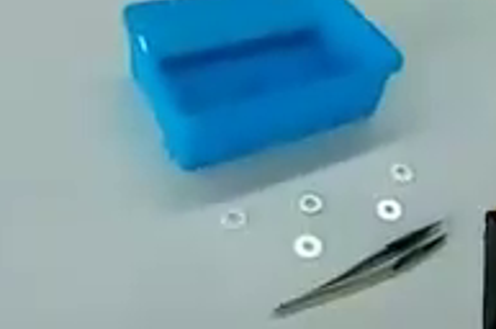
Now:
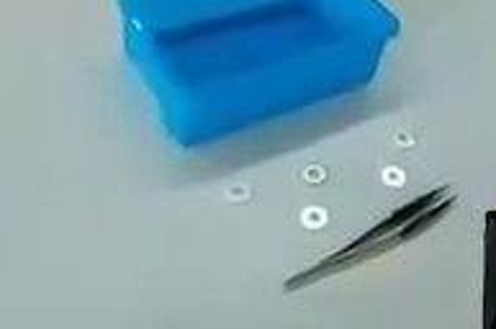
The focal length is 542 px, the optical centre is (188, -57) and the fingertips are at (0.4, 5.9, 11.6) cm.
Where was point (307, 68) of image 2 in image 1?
[309, 99]
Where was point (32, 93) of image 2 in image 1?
[39, 110]
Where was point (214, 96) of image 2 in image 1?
[217, 123]
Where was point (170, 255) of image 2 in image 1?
[167, 275]
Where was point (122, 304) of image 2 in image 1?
[118, 320]
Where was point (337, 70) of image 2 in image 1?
[340, 102]
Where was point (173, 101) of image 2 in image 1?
[176, 126]
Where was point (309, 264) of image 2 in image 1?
[301, 291]
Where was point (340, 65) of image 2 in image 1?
[343, 97]
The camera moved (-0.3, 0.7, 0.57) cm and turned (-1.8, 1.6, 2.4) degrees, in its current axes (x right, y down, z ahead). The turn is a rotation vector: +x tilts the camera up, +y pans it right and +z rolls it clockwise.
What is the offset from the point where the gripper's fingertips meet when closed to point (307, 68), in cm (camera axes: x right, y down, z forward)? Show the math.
Match in image 1: (309, 99)
Lens distortion: small
Without the rotation = (309, 99) rotated by (1.8, -1.6, -2.4) degrees = (298, 75)
Disparity in x = 298 - 307 = -9 px, too small to triangulate
Depth ≈ 33.0 cm
Right of the camera ≈ 7.5 cm
Down from the camera ≈ 7.9 cm
Offset = (right, down, depth) - fingertips = (7.5, 7.9, 33.0) - (0.4, 5.9, 11.6) = (7.1, 2.0, 21.4) cm
Between the fingers? no
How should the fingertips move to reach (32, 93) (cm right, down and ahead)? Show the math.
Match in image 1: (39, 110)
Lens distortion: too large to triangulate
Depth ≈ 35.4 cm
Right of the camera ≈ -10.8 cm
Down from the camera ≈ 10.4 cm
Offset = (right, down, depth) - fingertips = (-10.8, 10.4, 35.4) - (0.4, 5.9, 11.6) = (-11.2, 4.5, 23.8) cm
Between the fingers? no
